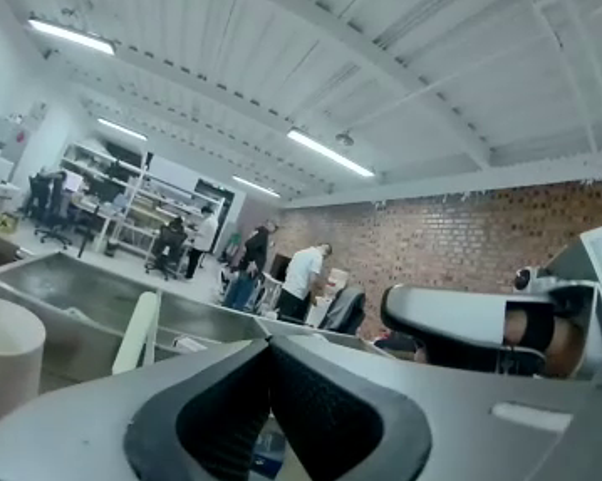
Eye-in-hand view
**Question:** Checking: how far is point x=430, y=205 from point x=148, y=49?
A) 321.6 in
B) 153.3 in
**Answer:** B

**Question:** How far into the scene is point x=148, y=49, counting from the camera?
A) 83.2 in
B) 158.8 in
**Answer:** A

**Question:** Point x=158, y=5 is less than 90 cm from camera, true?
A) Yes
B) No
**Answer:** B

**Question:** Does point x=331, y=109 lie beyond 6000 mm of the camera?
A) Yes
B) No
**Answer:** B

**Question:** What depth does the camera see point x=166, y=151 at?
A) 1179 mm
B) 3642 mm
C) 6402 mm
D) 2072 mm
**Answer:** B

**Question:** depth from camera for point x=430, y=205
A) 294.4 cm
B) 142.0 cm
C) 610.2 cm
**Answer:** A

